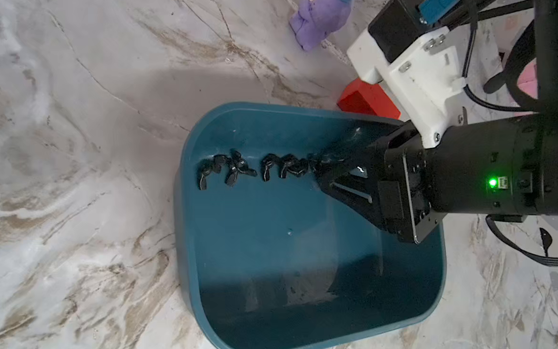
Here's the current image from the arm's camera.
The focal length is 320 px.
For point (196, 168) versus point (544, 289), the deeper object is point (544, 289).
The depth of the teal storage box located at (262, 252) is 28cm.
The camera sees point (297, 52) at a depth of 36cm.
Between point (404, 274) and the wing nuts located at (233, 170), the one more in the foreground is the wing nuts located at (233, 170).
In the real scene, the wing nuts located at (233, 170) and the teal storage box located at (262, 252) are separated by 7cm, point to point.
Straight-line distance, point (196, 168) to point (297, 52): 17cm.
From the lens, point (379, 192) is about 24cm away.
From where the picture was taken, point (105, 72) is about 24cm away.
